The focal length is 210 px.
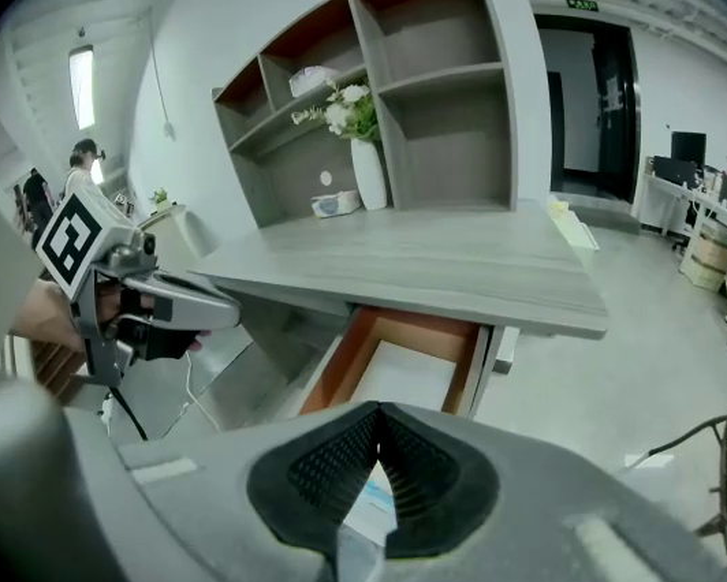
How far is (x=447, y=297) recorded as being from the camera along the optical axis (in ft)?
0.57

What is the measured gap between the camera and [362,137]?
1.447ft

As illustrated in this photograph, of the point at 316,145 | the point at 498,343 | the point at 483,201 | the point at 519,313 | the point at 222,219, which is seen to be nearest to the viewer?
the point at 519,313

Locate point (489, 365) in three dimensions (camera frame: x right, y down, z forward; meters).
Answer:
(0.158, 0.093, 0.222)

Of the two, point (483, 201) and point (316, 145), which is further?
point (316, 145)

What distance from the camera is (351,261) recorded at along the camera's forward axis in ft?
0.95

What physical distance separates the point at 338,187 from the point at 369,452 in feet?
2.36

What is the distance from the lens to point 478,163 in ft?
1.33

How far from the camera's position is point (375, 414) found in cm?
9.5

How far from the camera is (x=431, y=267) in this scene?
22.4 cm

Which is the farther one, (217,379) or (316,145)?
(217,379)

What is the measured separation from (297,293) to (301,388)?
0.88 m

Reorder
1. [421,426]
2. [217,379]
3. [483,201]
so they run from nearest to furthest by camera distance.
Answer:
[421,426]
[483,201]
[217,379]

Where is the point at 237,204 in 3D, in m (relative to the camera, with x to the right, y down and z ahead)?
(-0.703, -0.483, 1.034)

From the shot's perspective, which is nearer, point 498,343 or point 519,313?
point 519,313

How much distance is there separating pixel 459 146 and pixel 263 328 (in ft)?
3.10

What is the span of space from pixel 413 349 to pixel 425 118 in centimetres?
52.4

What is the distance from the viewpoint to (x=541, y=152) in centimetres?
31.7

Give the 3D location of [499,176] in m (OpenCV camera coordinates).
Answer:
(0.311, -0.274, 0.395)

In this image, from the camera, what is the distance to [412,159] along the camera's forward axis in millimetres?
477

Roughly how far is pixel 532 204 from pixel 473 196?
144 millimetres

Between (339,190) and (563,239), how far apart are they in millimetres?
635

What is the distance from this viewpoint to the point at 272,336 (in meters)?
0.90
